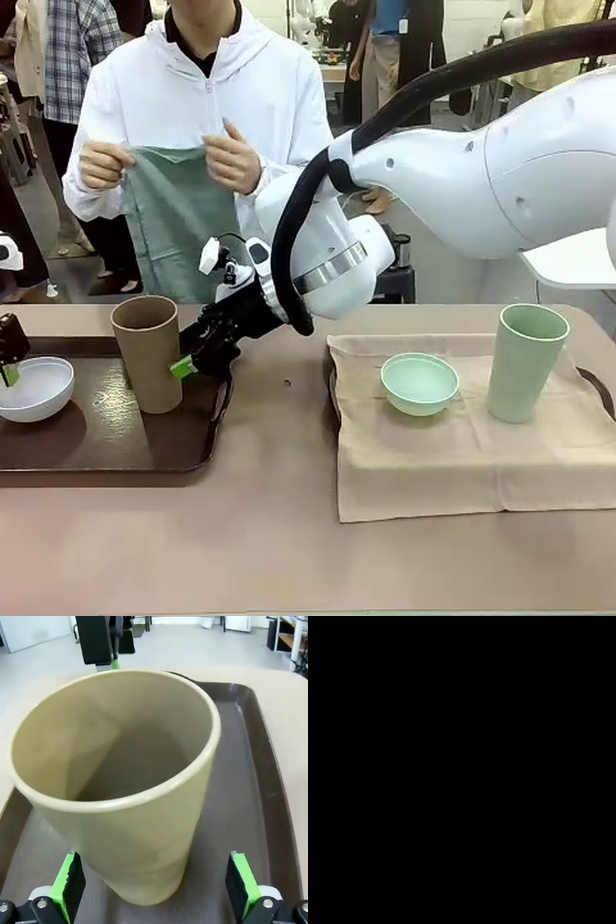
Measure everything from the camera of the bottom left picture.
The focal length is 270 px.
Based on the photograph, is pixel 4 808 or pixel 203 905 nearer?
pixel 203 905

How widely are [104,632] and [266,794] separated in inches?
8.78

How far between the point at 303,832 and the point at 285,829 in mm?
33

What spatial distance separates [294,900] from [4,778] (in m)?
0.355

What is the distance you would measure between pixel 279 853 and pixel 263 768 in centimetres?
10.3

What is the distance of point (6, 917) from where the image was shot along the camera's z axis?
0.246 ft

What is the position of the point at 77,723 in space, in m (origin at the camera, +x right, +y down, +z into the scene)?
(-0.038, -0.023, 0.127)

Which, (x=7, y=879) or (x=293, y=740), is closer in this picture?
(x=7, y=879)

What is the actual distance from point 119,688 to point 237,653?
9.493ft

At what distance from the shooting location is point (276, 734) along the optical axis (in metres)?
0.329

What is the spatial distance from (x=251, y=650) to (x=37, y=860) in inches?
119.63

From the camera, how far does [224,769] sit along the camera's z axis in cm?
29.1

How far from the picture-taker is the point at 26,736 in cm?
10.4

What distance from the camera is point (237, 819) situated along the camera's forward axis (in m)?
0.245

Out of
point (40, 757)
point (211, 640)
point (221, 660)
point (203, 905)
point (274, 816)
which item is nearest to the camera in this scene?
point (40, 757)

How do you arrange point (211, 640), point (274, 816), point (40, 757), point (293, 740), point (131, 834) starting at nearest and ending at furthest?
1. point (131, 834)
2. point (40, 757)
3. point (274, 816)
4. point (293, 740)
5. point (211, 640)

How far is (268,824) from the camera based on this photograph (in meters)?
0.234

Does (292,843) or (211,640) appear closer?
(292,843)

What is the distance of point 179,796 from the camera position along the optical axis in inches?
3.16

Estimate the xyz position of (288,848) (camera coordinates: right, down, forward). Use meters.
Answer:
(0.115, 0.066, 0.201)

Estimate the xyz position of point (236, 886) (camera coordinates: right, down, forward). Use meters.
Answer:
(0.039, 0.054, 0.112)

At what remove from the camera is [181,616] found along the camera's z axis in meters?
3.185

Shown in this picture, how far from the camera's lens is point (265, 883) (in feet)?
0.651
